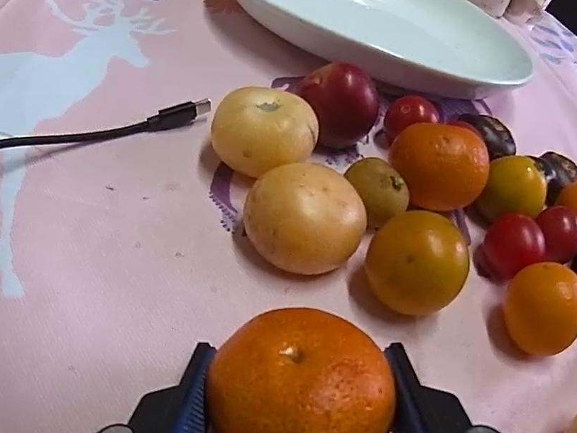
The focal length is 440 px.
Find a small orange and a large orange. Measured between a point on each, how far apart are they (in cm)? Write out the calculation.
Small orange: at (546, 304), depth ≈ 14.4 cm
Large orange: at (298, 387), depth ≈ 9.1 cm
Gap in the image plane ≈ 9.4 cm
Depth gap = 14.4 - 9.1 = 5.3 cm
Distance = sqrt(gap in the image plane^2 + depth gap^2) = sqrt(9.4^2 + 5.3^2) = 10.8 cm
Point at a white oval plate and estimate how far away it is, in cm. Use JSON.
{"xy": [373, 15], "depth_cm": 33.0}
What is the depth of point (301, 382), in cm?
9.2
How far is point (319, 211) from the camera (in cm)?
14.4
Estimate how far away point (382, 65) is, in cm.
22.3
